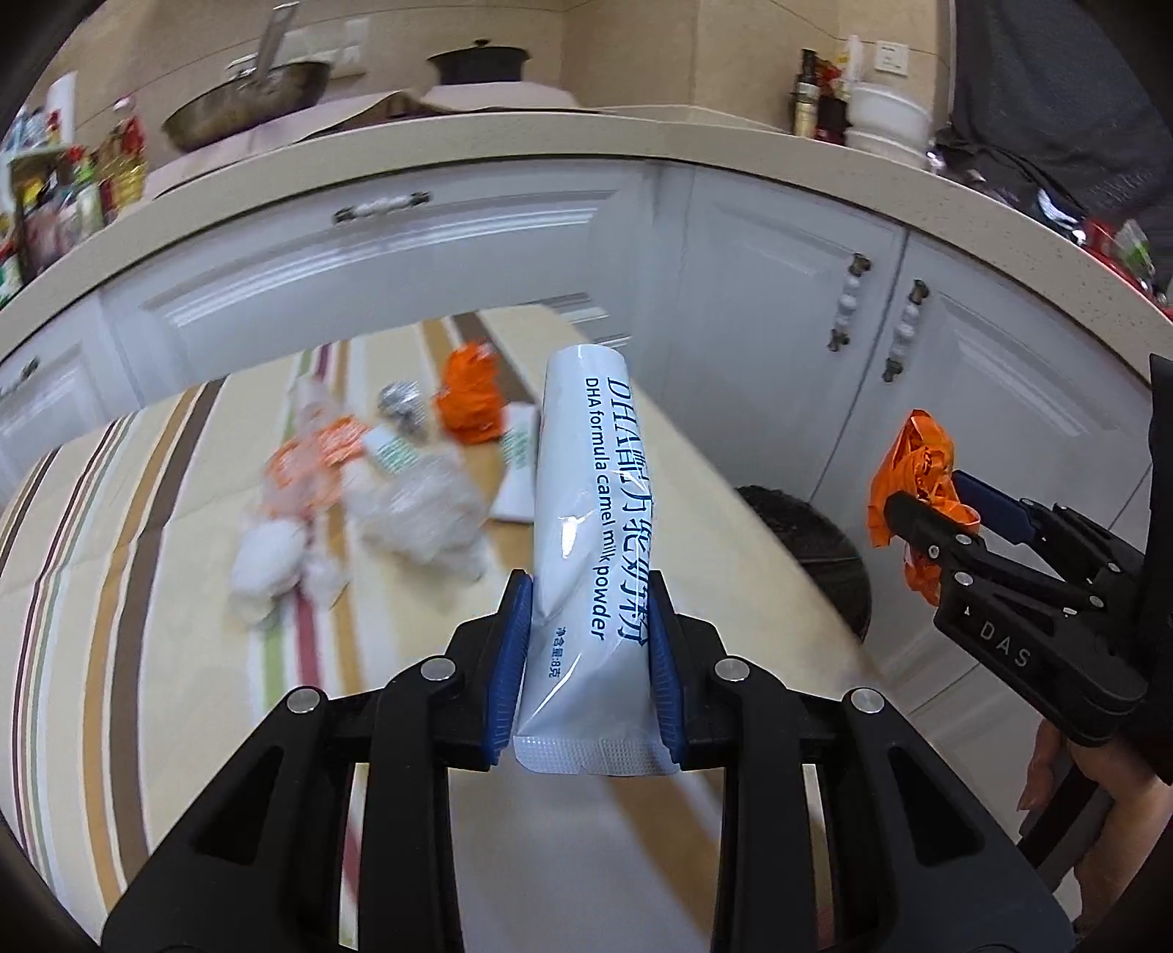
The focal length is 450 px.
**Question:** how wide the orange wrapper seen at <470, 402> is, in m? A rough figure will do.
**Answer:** 0.04 meters wide.

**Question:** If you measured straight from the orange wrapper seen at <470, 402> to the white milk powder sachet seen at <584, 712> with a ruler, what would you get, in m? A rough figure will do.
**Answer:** About 0.20 meters.

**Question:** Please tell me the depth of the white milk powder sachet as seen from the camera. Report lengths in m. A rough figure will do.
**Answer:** About 0.09 meters.

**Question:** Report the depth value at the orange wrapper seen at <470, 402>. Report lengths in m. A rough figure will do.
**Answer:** 0.25 meters or so.

